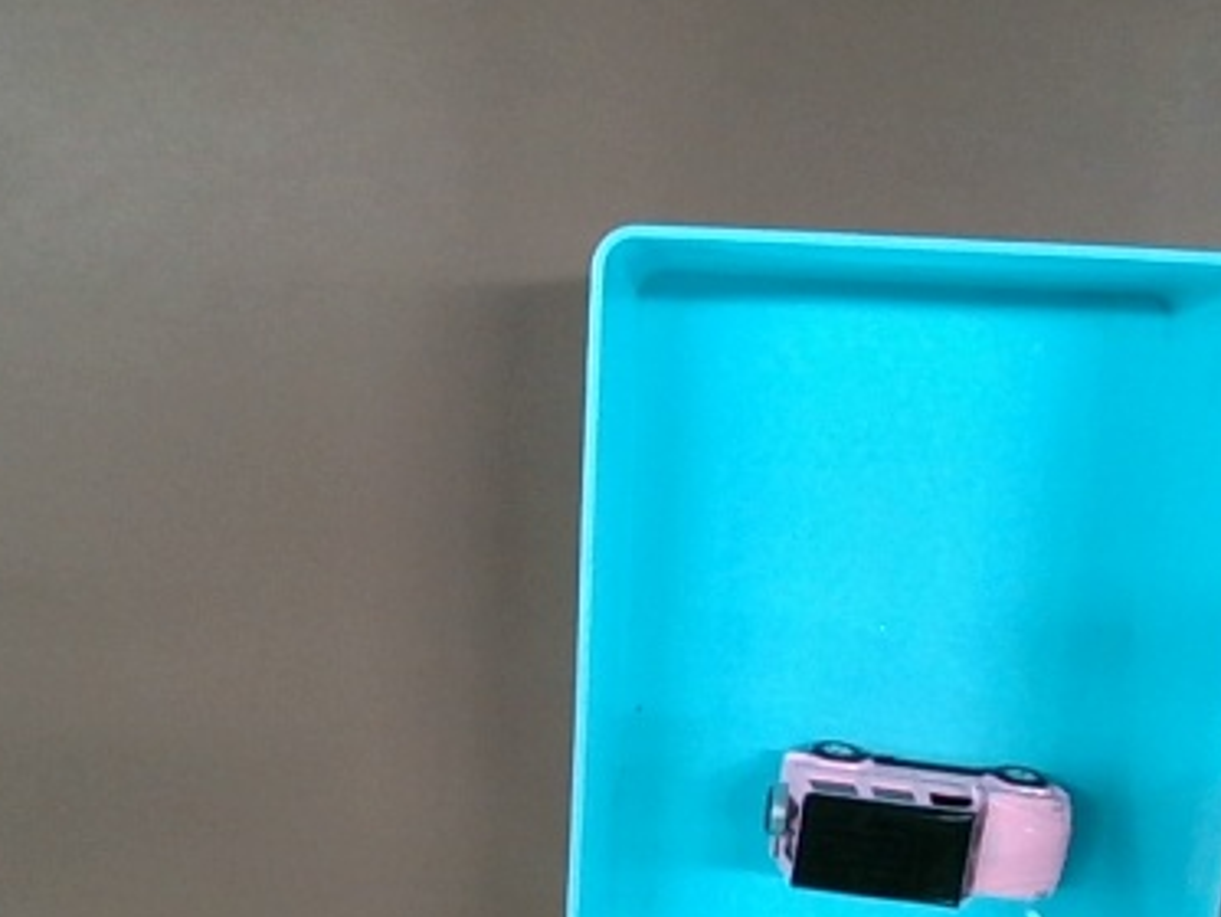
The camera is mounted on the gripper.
est. length of the pink jeep toy: 0.126 m.
depth to the turquoise bin: 0.539 m.
the pink jeep toy grip opening: 0.056 m.
